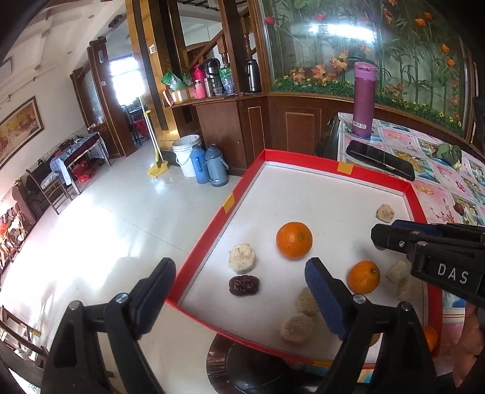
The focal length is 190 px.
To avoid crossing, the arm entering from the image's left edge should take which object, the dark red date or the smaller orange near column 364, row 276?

the dark red date

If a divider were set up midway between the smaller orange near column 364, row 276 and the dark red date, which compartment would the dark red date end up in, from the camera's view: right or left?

left

